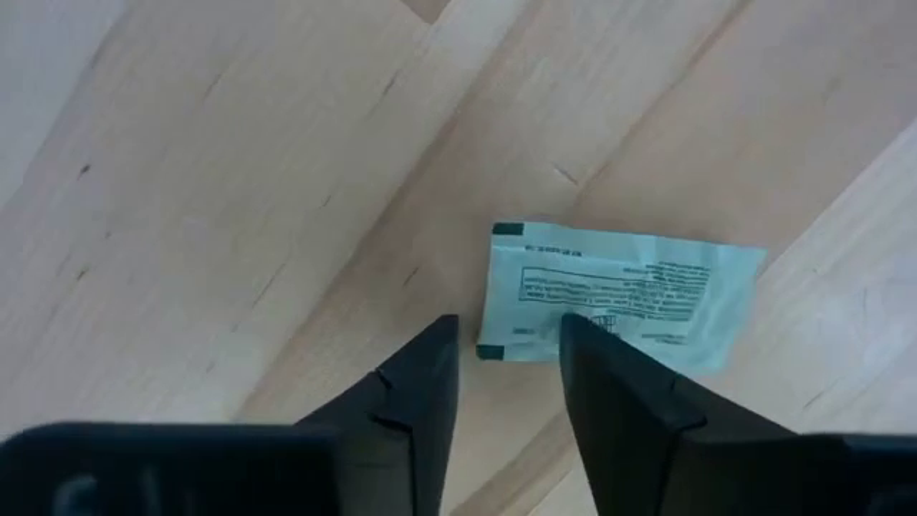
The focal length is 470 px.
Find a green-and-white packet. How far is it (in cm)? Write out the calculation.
Position in the image: (664, 288)
Edges: (487, 288), (745, 317)
Size in the image = √((745 − 487)² + (317 − 288)²) = 260 px
Actual size ≈ 6.3 cm
Depth = focal length × actual size ÷ size in the image = 470 × 6.3 ÷ 260 = 11.4 cm
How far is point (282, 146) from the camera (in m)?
0.10
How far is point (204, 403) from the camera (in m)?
0.11
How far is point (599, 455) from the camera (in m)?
0.09
